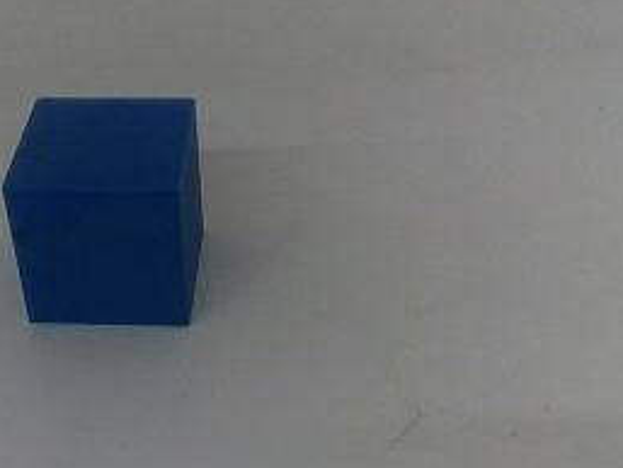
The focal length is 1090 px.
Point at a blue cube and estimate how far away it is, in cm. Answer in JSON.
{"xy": [105, 209], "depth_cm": 31.1}
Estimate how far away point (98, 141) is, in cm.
32.5
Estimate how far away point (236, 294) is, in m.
0.345
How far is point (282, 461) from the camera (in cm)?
28.9
